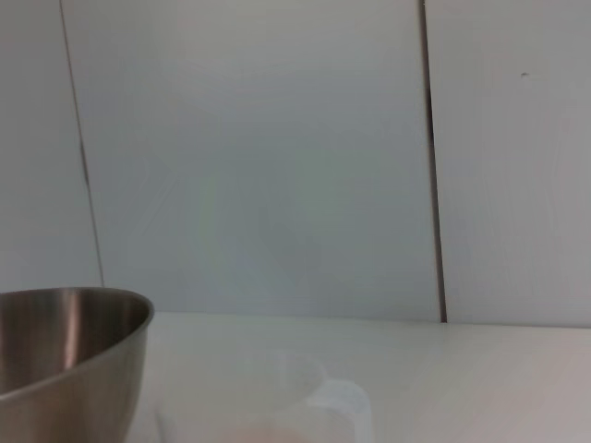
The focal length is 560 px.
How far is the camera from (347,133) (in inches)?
20.00

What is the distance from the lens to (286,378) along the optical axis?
0.431 meters

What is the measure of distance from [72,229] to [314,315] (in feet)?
1.070

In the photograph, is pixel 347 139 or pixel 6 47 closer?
pixel 347 139

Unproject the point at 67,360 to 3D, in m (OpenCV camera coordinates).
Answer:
(-0.153, 0.090, 0.369)

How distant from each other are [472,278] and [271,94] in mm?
250

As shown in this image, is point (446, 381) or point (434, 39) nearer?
point (446, 381)

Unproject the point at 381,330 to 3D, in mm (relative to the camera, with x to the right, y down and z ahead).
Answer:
(73, 99, 511)

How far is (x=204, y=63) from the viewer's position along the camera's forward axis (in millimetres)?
557

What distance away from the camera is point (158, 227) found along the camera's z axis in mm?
625

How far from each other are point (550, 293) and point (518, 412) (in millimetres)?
148

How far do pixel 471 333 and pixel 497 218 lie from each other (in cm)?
10.1

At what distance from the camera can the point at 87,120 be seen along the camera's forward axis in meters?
0.638

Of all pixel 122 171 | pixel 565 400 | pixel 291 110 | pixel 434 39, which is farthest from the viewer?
pixel 122 171

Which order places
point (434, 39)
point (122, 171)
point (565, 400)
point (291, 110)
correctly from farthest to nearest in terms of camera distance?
point (122, 171), point (291, 110), point (434, 39), point (565, 400)

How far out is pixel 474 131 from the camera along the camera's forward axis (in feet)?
1.518

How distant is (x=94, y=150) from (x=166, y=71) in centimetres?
13.8

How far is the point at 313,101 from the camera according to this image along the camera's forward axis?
51.7 centimetres

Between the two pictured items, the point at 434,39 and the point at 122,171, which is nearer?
the point at 434,39

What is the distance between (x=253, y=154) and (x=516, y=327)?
0.949ft

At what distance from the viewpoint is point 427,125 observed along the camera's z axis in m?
0.477

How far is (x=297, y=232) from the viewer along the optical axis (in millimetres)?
551

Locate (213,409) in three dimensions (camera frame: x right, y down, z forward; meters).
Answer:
(-0.061, 0.130, 0.392)
